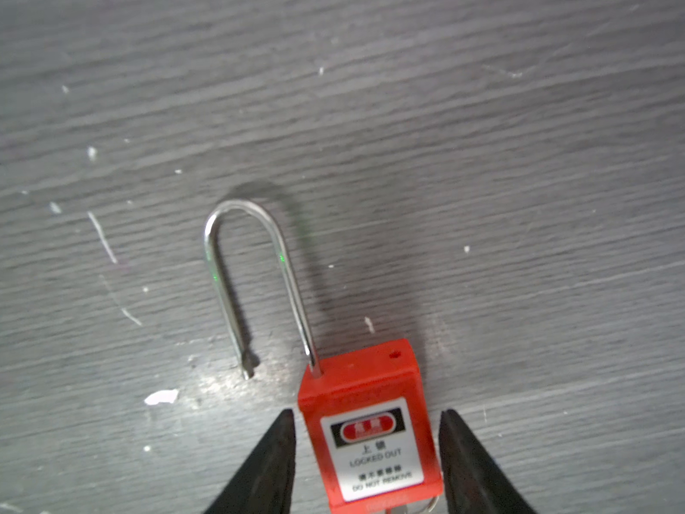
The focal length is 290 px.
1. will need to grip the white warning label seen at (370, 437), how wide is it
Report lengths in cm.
2.6 cm
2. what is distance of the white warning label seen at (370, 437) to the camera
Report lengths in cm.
9.0 cm
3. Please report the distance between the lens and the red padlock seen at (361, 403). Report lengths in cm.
8.9 cm
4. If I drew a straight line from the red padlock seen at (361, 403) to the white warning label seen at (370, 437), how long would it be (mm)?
11 mm
